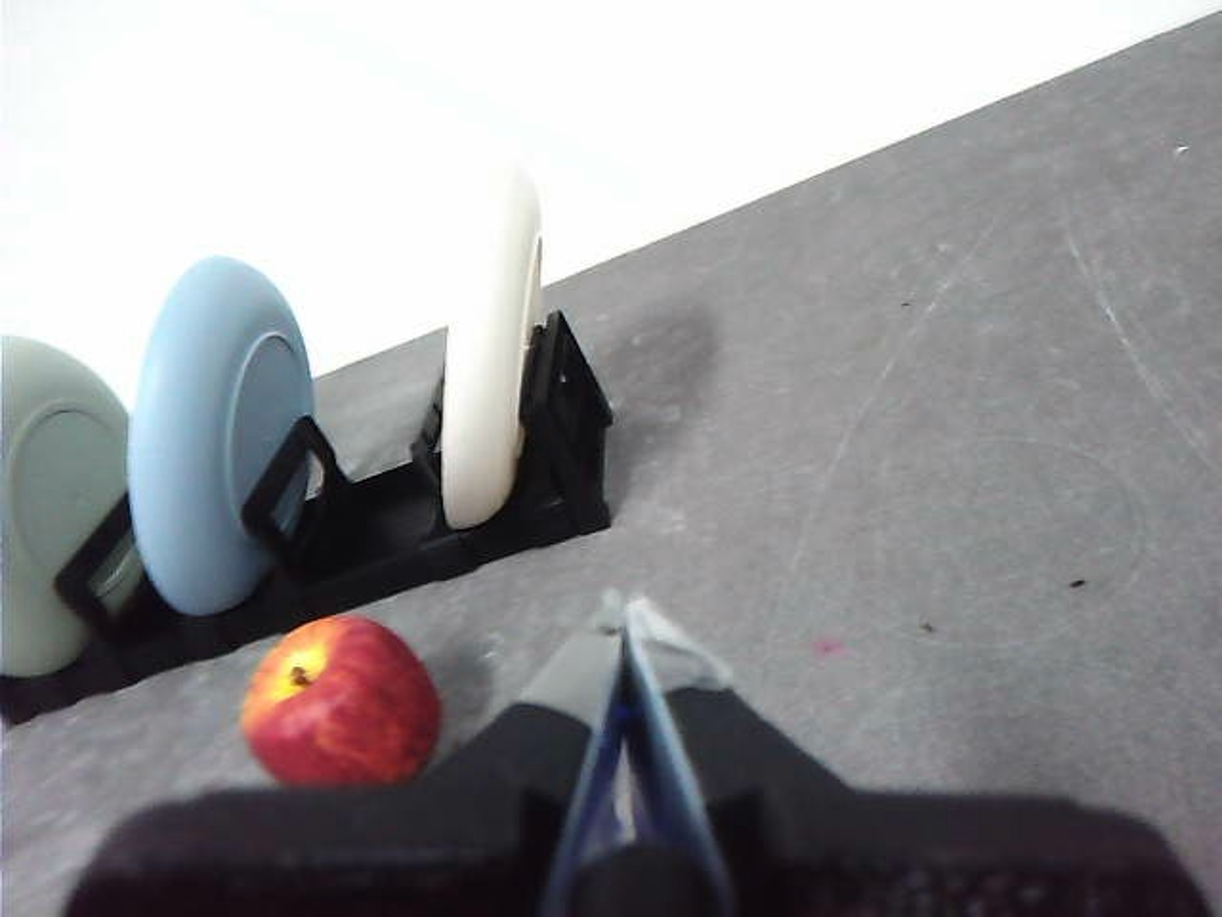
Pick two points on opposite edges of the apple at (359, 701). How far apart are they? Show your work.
Actual span ≈ 7.4 cm
Edges: (245, 701), (440, 701)
Apparent span = 440 − 245 = 195 px
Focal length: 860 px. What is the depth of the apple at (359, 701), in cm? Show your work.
Distance from the camera = focal length × actual span / apparent span = 860 × 7.4 / 195 = 32.6 cm
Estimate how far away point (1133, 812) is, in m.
0.239
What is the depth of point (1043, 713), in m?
0.272
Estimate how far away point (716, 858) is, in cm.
7.2
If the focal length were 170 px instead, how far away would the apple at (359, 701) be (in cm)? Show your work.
Distance from the camera = focal length × actual span / apparent span = 170 × 7.4 / 195 = 6.5 cm
